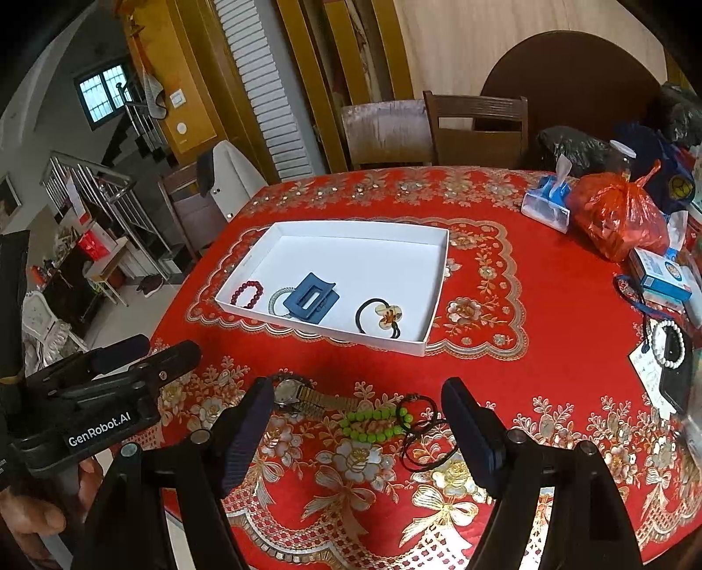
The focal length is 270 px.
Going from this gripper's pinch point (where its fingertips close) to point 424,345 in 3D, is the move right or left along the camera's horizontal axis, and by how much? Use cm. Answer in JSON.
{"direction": "right", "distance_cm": 7.5}

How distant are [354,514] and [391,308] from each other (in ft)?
0.834

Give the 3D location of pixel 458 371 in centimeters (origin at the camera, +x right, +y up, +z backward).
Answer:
(11.9, -6.9, -28.9)

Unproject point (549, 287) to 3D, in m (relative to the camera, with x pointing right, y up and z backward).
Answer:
(0.289, 0.034, -0.323)

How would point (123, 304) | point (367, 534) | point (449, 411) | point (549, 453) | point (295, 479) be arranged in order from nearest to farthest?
point (549, 453)
point (449, 411)
point (367, 534)
point (295, 479)
point (123, 304)

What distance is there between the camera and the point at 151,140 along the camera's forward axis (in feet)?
7.306

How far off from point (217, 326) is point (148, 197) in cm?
258.0

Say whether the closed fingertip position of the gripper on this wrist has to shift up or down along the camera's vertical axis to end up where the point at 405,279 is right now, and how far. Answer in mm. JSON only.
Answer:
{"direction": "up", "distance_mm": 82}

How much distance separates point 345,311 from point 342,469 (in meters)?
0.207

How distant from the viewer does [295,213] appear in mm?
590

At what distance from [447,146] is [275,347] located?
2.968 ft

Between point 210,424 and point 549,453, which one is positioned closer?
point 549,453

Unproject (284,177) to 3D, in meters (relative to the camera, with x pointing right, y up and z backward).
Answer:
(-0.355, 0.676, -1.222)

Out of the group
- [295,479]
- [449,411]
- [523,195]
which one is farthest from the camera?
[523,195]

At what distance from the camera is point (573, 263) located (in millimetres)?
339

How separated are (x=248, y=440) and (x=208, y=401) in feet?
1.003

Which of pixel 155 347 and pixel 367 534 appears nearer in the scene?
pixel 367 534

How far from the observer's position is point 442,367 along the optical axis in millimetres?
296

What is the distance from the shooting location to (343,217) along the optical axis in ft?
1.742

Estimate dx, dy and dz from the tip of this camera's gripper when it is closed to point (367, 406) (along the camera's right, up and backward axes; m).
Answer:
(0.013, -0.069, -0.159)

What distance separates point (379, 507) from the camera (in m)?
0.215

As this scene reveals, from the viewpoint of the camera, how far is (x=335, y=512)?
219 millimetres

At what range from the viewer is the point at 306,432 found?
0.924ft

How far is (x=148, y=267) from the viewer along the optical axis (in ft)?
6.835

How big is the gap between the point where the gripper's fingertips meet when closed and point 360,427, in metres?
0.170

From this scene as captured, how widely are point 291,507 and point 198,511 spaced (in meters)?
0.242
